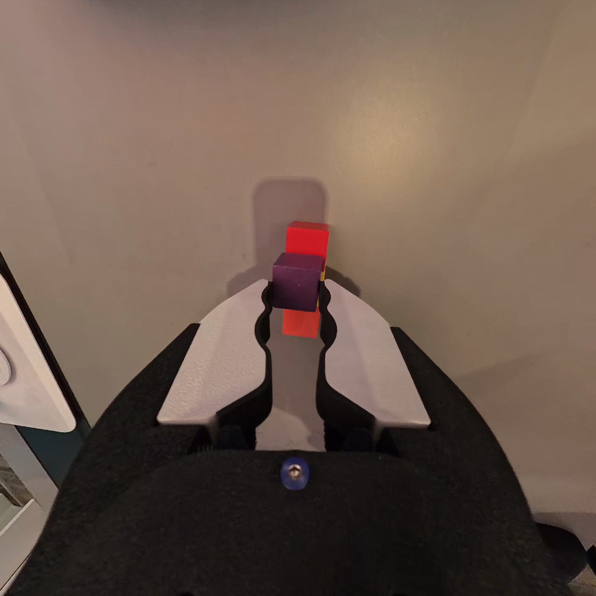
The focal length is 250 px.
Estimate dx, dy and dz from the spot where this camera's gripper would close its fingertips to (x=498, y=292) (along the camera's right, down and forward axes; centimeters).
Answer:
(13.9, 0.4, 2.8)

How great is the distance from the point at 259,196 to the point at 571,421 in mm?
307

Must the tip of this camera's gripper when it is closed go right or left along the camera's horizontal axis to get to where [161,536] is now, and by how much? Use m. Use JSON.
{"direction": "left", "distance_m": 0.022}

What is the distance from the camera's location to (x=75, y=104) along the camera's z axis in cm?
15.7

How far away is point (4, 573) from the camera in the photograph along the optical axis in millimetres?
1989

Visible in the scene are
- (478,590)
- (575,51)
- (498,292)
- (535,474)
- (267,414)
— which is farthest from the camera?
(535,474)

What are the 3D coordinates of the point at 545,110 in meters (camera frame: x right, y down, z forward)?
(0.128, -0.097, 0.130)

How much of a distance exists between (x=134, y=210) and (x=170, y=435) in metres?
0.179

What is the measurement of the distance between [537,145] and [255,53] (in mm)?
162

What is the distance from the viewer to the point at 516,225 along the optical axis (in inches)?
6.04

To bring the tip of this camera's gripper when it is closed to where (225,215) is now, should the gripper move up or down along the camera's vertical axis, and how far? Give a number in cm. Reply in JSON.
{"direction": "up", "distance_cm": 5.0}

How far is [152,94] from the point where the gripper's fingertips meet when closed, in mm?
143

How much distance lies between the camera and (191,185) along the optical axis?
16.9cm

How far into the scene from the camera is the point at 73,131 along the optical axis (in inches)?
6.46

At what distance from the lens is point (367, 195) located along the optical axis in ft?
0.517

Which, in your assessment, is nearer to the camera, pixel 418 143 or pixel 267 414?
pixel 267 414

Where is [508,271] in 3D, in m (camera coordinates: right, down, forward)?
(0.140, -0.017, 0.166)

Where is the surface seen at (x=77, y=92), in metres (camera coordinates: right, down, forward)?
(-0.136, -0.127, 0.154)

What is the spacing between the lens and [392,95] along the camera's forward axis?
13.5 centimetres

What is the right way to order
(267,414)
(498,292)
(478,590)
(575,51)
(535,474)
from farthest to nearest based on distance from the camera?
(535,474)
(498,292)
(575,51)
(267,414)
(478,590)

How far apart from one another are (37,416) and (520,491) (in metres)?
0.449

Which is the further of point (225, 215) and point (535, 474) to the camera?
point (535, 474)

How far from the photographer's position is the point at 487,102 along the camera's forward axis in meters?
0.131

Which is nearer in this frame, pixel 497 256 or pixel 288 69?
pixel 288 69

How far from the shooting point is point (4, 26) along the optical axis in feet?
0.475

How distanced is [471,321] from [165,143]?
0.797 ft

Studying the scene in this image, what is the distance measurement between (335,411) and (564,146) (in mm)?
186
